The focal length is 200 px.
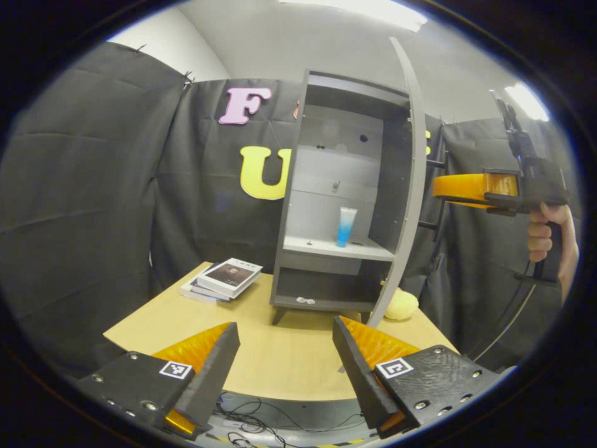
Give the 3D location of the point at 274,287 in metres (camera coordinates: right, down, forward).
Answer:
(-0.072, 0.221, 0.582)

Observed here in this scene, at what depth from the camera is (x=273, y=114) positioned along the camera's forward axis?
1017mm

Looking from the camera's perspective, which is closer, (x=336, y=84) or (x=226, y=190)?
(x=336, y=84)

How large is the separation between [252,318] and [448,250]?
102.4 centimetres

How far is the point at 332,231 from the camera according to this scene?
2.861ft

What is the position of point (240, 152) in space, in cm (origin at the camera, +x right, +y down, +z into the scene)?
(-31.9, -45.5, 101.5)

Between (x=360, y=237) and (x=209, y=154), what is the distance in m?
0.95

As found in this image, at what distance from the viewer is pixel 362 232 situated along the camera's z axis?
0.88 metres

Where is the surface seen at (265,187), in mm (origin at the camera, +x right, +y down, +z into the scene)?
(-171, -219, 1024)

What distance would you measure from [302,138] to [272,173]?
0.30 m

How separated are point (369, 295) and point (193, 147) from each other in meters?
1.24

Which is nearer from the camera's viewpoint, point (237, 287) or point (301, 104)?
point (301, 104)

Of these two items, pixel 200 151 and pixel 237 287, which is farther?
pixel 200 151

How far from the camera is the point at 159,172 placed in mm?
933

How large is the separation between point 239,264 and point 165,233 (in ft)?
1.70

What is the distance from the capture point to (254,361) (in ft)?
1.43

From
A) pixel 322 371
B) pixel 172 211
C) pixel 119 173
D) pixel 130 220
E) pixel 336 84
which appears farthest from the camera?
pixel 172 211

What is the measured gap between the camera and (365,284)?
29.97 inches

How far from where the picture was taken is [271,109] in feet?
3.32

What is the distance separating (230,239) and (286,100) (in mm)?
1024

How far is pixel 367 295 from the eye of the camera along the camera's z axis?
0.69 meters

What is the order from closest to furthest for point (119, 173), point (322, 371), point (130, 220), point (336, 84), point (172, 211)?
point (322, 371)
point (336, 84)
point (119, 173)
point (130, 220)
point (172, 211)

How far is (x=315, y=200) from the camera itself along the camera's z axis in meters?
0.85
